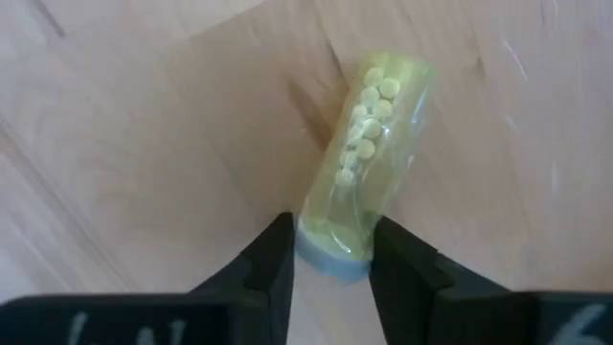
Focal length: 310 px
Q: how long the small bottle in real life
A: 70 millimeters.
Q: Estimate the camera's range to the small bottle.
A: 97 millimeters.
